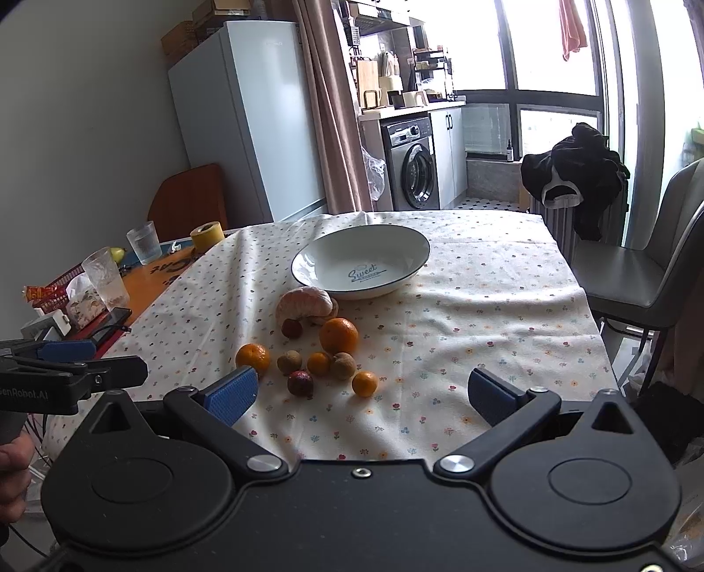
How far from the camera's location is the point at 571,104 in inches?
77.41

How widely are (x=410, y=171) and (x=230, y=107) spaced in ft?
4.103

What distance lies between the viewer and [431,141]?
214.9 cm

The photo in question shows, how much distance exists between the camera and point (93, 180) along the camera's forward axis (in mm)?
1009

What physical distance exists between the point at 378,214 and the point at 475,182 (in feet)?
8.120

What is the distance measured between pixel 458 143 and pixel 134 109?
2452 mm

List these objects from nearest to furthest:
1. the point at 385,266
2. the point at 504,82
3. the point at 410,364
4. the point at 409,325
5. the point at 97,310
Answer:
the point at 410,364, the point at 409,325, the point at 385,266, the point at 97,310, the point at 504,82

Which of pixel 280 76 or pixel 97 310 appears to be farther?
pixel 280 76

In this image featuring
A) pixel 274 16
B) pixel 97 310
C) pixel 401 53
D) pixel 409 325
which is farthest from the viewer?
pixel 401 53

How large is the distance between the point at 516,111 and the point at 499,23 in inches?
32.97

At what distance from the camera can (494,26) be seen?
1962mm

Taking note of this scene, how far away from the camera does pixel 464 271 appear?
472mm

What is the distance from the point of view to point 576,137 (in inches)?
39.57

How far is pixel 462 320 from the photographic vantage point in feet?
1.253

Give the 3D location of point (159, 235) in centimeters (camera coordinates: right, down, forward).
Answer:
(-93.4, -25.5, 129.9)

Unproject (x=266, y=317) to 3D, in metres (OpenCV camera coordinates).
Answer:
(-0.134, 0.039, 0.453)

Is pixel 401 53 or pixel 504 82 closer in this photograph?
pixel 504 82

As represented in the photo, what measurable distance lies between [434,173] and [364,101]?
788 mm

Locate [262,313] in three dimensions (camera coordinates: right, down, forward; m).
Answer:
(-0.145, 0.034, 0.466)

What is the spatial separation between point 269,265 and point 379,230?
0.214m

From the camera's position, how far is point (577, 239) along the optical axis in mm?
1168

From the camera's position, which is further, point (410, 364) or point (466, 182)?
point (466, 182)

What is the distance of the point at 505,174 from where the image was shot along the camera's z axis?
2.576 meters
